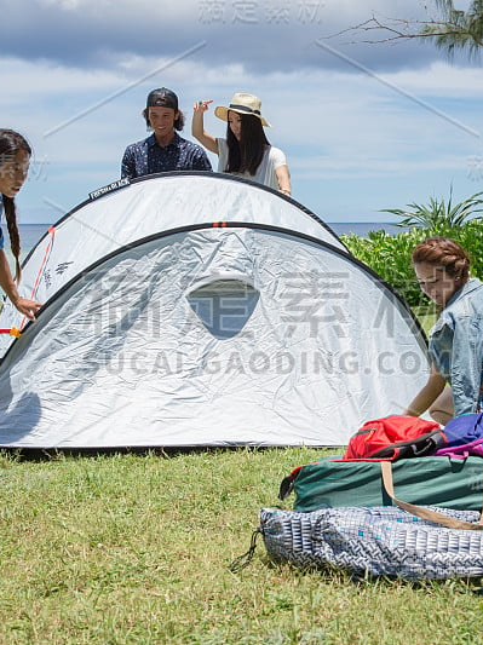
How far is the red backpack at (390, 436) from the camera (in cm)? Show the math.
Opposite edges: (343, 458), (434, 422)
Real size: about 37.9 cm
Apparent size = sqrt((434 - 343)^2 + (458 - 422)^2) = 98 px
Focal length: about 850 px
Distance = focal length * real size / apparent size = 850 * 37.9 / 98 = 328.7 cm
